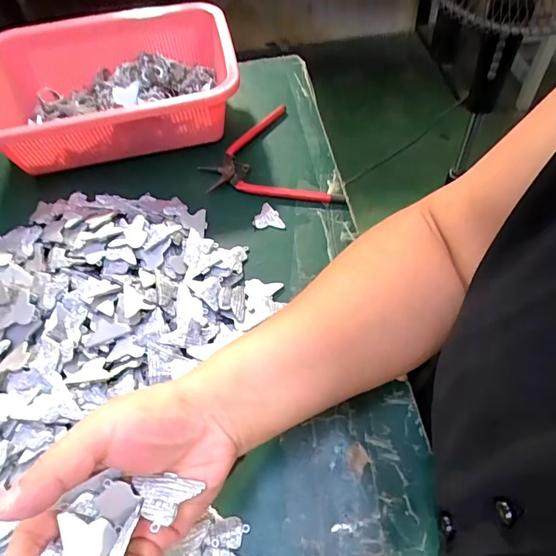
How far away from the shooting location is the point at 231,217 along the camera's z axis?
0.423m

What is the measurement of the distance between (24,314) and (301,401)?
230 millimetres

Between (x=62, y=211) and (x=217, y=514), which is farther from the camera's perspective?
(x=62, y=211)

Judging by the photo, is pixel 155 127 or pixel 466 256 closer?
pixel 466 256

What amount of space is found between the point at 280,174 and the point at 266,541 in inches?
12.66

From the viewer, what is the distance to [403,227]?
0.307m

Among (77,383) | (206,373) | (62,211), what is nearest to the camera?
(206,373)

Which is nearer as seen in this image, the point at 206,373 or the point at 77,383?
the point at 206,373

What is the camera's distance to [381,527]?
263 mm

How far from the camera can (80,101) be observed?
479 mm

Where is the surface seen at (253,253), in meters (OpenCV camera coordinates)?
(-0.022, -0.022, 0.395)

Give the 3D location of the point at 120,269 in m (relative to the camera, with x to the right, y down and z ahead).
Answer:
(-0.131, -0.007, 0.374)

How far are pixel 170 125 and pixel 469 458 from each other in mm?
380

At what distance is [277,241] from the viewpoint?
0.402m

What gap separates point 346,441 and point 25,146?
388mm

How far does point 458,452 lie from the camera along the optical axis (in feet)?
0.710

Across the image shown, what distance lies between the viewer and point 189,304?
34.8cm

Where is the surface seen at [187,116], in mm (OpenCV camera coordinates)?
(-87, -155, 430)

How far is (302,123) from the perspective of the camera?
0.499m

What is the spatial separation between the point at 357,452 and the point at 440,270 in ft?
0.424

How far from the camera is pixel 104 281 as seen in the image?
0.362m

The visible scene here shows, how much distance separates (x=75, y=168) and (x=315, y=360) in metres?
0.353

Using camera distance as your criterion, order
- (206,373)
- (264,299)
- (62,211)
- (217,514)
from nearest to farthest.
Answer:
(206,373) → (217,514) → (264,299) → (62,211)
